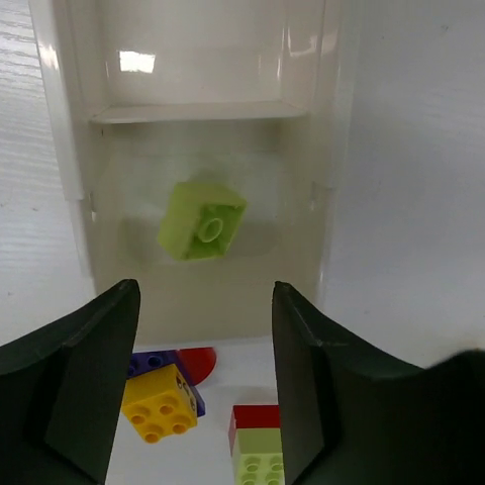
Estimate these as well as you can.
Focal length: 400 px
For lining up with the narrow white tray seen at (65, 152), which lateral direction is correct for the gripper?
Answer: Left
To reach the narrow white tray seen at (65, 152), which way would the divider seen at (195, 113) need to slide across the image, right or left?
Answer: Left
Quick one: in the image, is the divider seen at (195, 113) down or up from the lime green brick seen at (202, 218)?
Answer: Up
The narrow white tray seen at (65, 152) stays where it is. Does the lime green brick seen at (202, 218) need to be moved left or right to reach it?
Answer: Left
